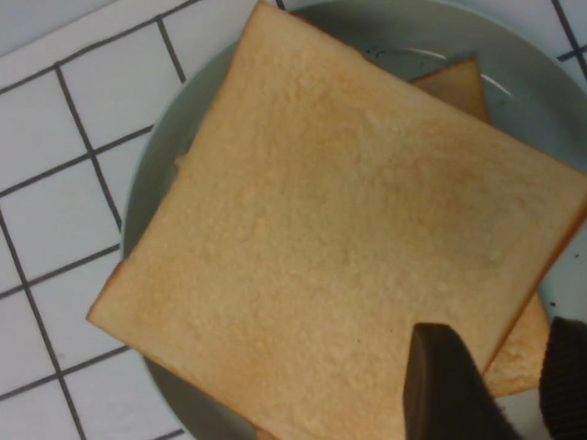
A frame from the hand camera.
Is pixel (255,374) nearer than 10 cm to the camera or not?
No
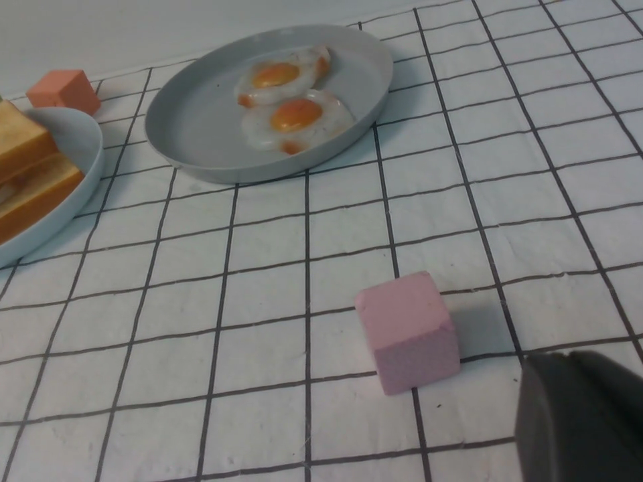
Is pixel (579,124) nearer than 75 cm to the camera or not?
Yes
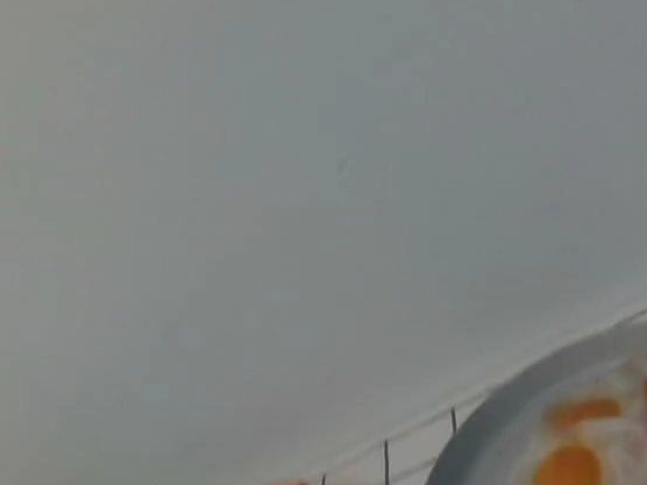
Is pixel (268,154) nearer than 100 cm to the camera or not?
Yes
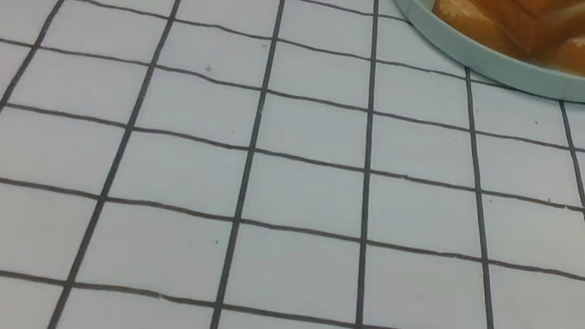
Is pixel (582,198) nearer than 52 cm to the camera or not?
Yes
